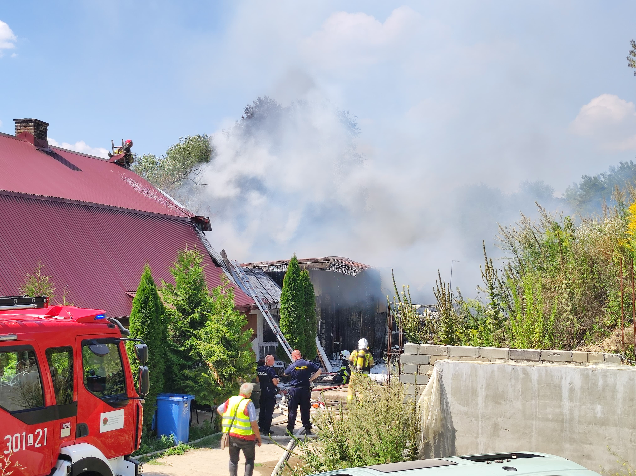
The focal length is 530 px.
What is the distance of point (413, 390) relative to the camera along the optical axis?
24.2 feet

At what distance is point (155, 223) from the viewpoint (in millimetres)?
15234

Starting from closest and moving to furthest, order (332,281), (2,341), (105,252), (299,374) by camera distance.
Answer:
(2,341) → (299,374) → (105,252) → (332,281)

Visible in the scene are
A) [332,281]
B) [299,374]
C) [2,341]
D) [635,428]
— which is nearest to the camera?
[2,341]

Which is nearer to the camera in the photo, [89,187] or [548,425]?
[548,425]

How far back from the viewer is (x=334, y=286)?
19.5m

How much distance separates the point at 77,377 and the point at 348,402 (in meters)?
3.48

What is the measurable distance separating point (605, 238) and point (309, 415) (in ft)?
21.4

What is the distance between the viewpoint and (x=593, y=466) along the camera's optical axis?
6.22 metres

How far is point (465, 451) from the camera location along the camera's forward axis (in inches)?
262

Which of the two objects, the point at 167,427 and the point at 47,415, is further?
the point at 167,427

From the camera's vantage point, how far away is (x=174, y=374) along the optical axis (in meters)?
10.1

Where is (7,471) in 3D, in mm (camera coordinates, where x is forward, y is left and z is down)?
(4973, 2896, 2175)

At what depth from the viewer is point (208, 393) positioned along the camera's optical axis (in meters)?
10.1

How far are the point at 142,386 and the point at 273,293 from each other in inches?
441

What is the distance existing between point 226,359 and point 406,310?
11.9ft

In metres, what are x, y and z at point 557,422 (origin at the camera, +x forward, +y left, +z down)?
(6.38, -2.86, 2.20)

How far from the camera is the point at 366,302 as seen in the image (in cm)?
2008

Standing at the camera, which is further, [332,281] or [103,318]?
[332,281]

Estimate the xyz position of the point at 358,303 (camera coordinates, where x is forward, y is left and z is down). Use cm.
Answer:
(1997, -153, 245)

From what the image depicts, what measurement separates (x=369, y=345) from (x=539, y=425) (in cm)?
1413

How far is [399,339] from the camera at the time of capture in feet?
33.6

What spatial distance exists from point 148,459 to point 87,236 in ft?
20.0
